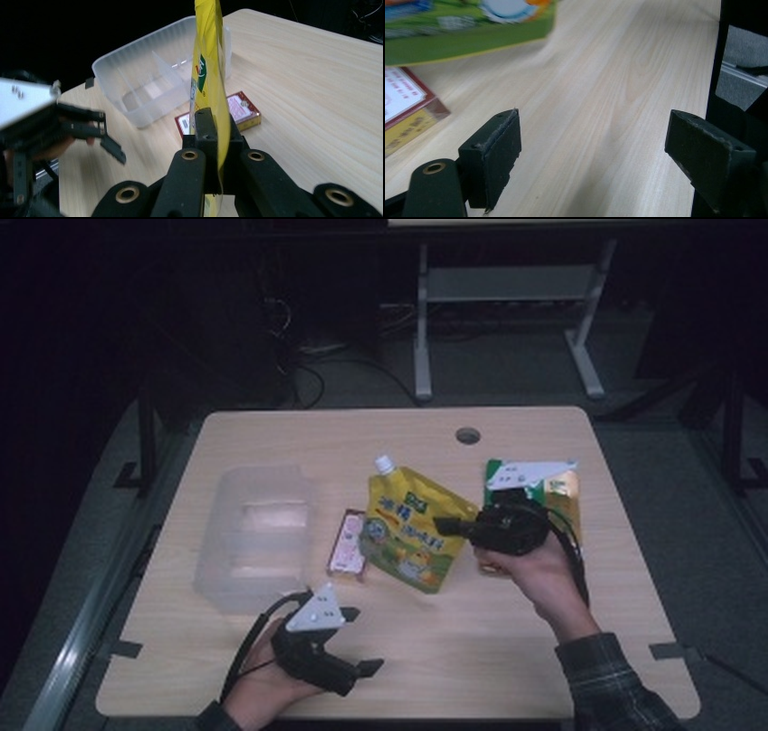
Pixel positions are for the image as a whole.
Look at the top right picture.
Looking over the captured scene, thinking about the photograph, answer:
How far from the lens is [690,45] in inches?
9.20

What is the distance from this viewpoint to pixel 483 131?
0.235ft

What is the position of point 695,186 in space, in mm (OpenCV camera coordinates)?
(47, 31, 77)

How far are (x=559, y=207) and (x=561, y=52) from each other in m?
0.148

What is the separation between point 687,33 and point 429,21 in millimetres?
268

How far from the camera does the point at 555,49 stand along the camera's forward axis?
20.9cm

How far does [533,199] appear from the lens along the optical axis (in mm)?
131

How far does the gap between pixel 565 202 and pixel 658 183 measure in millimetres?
69

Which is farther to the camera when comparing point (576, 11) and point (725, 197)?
point (576, 11)

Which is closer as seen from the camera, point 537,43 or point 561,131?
point 561,131

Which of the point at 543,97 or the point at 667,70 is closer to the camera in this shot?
the point at 543,97

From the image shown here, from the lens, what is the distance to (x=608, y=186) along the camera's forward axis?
14.0cm

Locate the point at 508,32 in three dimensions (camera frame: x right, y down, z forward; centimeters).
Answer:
(-5.6, -6.2, 15.9)

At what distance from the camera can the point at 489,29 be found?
0.490ft

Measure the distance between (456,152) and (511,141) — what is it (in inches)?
3.44

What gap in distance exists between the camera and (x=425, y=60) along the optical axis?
14.0 cm

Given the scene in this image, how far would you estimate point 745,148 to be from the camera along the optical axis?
6.1 cm
